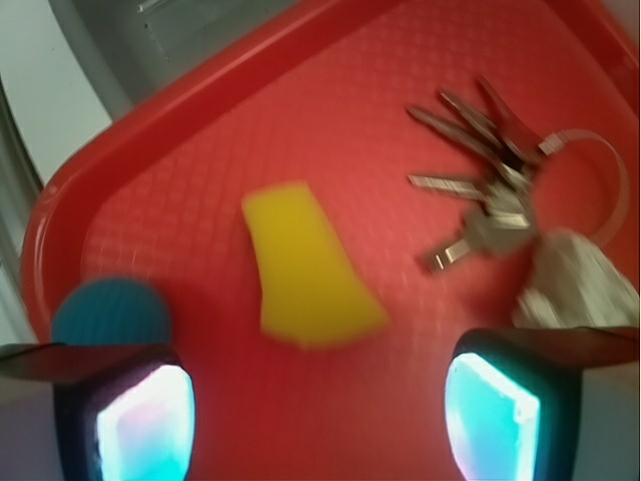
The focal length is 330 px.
What's farther from the viewpoint: pixel (234, 179) or pixel (269, 219)?
1. pixel (234, 179)
2. pixel (269, 219)
1. pixel (234, 179)

Of the sponge at (304, 262) and pixel (245, 397), which sits deeper in the scene?
1. pixel (245, 397)
2. the sponge at (304, 262)
1. pixel (245, 397)

Given pixel (274, 290) and pixel (371, 129), return the one closer to the camera.
1. pixel (371, 129)
2. pixel (274, 290)
2. pixel (274, 290)

Estimate depth: pixel (132, 202).
1. 20.0 in
2. 10.6 in
3. 5.6 in
3. 5.6 in

In this picture, how far from the camera is pixel (549, 126)?
1. 5.6 in
2. 2.7 in
1. 5.6 in

Estimate how far pixel (549, 126) lies from the sponge at (304, 262) in the physical scene.
1. 3.5 in
2. 5.1 in
2. 5.1 in

